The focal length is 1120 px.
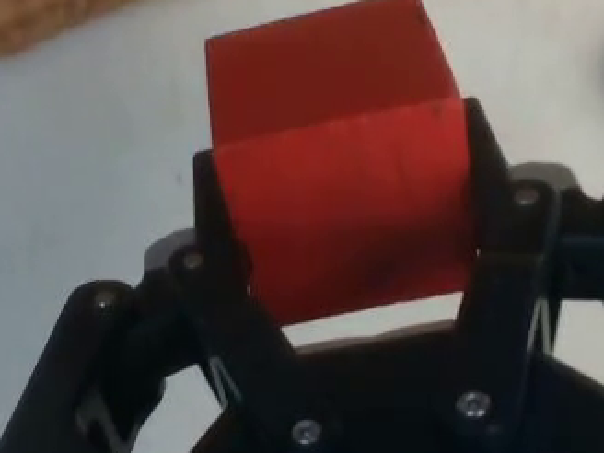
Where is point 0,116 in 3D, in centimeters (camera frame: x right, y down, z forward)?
(-11.9, -4.4, 43.9)

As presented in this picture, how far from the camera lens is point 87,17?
359mm

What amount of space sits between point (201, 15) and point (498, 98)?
0.124 meters

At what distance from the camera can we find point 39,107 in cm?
43.9

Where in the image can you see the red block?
(336,148)

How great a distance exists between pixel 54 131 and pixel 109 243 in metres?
0.058

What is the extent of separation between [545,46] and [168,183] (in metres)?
0.157

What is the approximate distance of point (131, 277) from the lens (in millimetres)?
487

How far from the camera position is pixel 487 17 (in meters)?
0.445

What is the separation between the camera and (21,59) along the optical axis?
1.405 feet

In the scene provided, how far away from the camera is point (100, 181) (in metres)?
0.460

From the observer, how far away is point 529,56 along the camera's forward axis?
17.96 inches

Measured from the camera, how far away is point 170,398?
1.737 ft

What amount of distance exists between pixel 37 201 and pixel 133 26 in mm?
87

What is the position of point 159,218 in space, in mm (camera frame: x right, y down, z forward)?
(-60, -4, 473)
